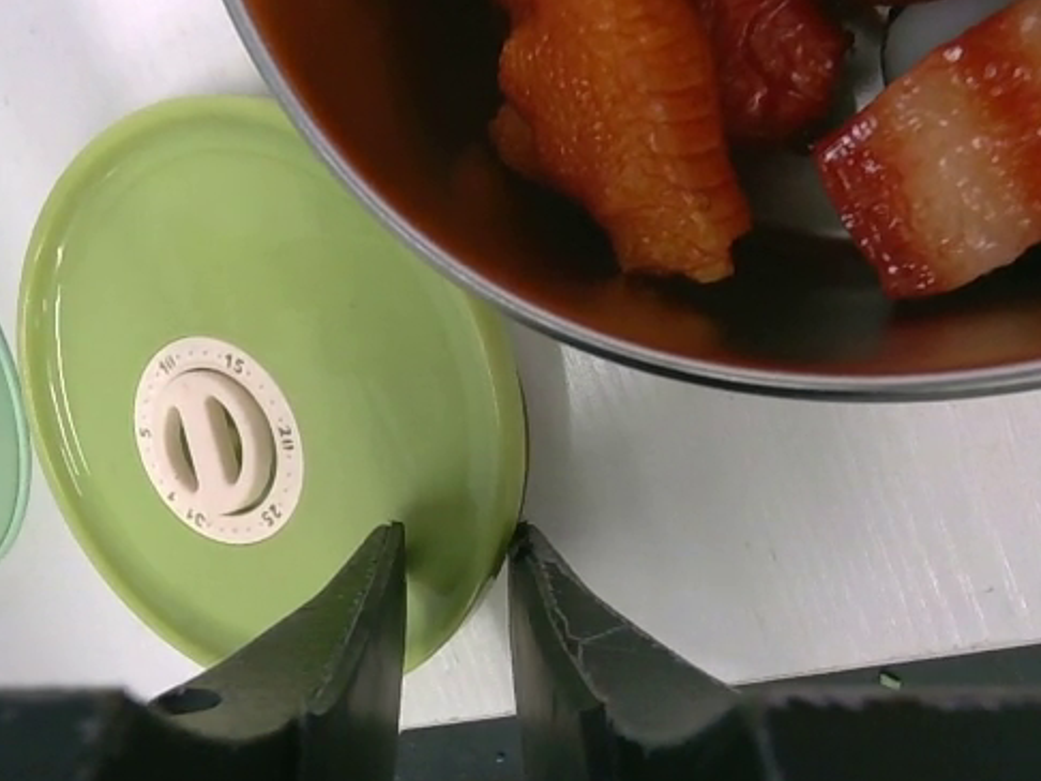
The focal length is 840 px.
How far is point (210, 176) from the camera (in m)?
0.149
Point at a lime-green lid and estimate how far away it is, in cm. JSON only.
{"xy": [260, 384], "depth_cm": 15.9}
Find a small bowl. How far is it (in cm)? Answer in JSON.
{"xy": [365, 24], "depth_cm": 8.9}
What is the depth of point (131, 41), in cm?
16.2
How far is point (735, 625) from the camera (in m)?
0.140
